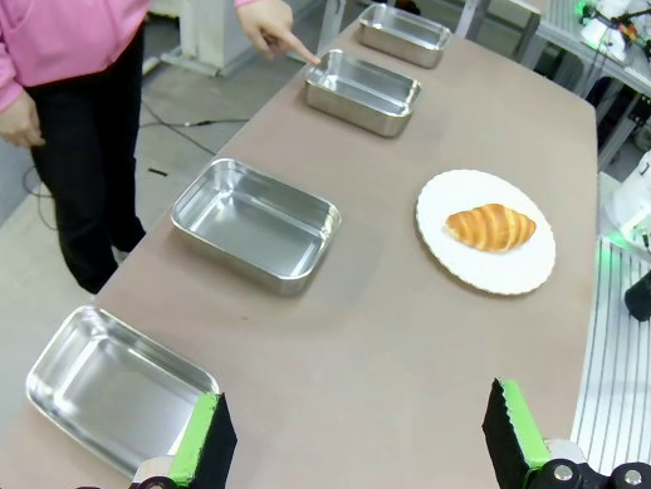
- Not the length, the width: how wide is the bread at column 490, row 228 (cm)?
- 6.8 centimetres
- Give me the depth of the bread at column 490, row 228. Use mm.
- 599 millimetres
